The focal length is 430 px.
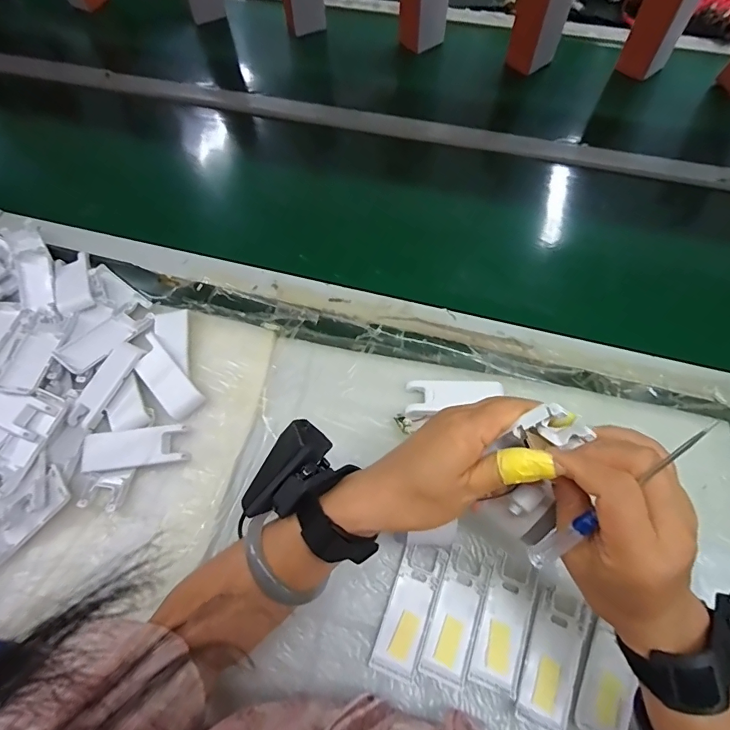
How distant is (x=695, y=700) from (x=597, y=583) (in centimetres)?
7.8

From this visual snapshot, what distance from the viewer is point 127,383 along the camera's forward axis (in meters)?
0.459

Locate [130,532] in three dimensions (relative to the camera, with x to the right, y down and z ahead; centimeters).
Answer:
(-22.5, 16.1, 41.2)

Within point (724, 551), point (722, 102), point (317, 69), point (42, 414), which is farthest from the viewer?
point (317, 69)

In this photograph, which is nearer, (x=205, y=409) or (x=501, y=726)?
(x=501, y=726)

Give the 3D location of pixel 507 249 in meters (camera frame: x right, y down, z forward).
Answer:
(0.396, -0.320, 1.196)

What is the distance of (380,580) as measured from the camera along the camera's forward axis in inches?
15.64

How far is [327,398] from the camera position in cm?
47.2

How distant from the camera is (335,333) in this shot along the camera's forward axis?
1.685 ft

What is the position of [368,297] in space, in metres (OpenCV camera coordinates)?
(0.004, -0.084, 0.534)

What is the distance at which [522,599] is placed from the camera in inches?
14.83

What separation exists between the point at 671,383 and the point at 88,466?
622mm

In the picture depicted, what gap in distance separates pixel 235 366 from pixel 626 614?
406mm

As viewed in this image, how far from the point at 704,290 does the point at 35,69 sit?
115.2 cm

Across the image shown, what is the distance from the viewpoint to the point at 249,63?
933mm

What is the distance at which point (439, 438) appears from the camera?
257 mm

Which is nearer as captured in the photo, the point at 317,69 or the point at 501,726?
the point at 501,726

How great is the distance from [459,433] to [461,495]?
3.6 centimetres

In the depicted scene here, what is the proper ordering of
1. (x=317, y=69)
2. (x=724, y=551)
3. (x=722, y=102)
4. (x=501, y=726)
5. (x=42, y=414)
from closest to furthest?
(x=501, y=726) → (x=724, y=551) → (x=42, y=414) → (x=722, y=102) → (x=317, y=69)

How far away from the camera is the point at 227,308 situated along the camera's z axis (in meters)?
0.534

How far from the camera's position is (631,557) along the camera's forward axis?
0.214m

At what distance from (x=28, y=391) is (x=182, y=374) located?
145 mm

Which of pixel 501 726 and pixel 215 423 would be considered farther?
pixel 215 423
